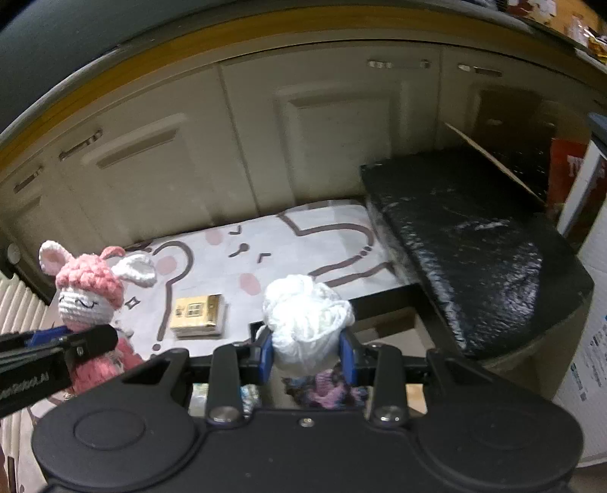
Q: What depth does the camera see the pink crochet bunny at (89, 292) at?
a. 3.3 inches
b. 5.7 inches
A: b
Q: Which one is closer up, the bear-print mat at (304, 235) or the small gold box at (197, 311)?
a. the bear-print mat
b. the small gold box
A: b
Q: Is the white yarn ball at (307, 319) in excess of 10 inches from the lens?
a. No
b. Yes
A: a
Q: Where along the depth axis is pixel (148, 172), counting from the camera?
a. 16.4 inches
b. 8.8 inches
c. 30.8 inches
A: a
